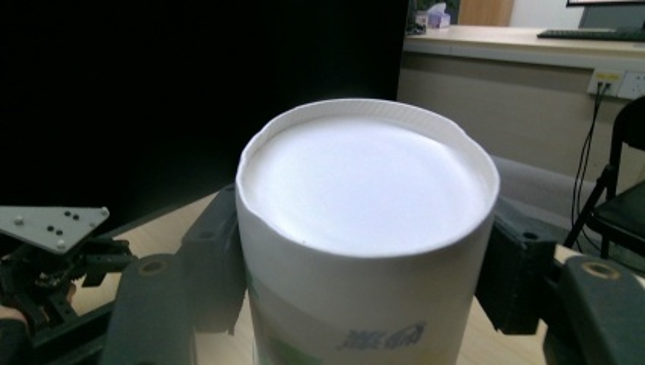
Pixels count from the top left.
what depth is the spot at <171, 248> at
19.0 inches.
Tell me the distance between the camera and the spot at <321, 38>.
35.1 inches.
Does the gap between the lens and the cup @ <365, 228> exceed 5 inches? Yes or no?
No.
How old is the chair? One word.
Unknown
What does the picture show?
A dark gripper holds a white cylindrical container with printing on its side, with a desk, a keyboard and a black chair in the background.
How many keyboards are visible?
There is one keyboard.
